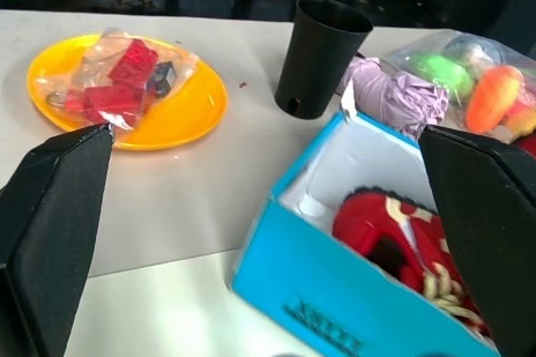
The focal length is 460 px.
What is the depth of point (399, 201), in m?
0.29
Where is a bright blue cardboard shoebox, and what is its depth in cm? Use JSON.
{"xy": [297, 275], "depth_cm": 23.9}
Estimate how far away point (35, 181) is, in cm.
7.2
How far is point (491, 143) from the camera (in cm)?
8.4
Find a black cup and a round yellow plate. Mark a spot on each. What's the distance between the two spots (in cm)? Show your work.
Black cup: at (330, 30), depth ≈ 41.5 cm
Round yellow plate: at (177, 121), depth ≈ 40.5 cm
Offset in the image plane ≈ 16.1 cm
Depth offset = 41.5 - 40.5 = 1.0 cm
Total distance = √(offset in the image plane² + depth offset²) = √(16.1² + 1.0²) = 16.1 cm
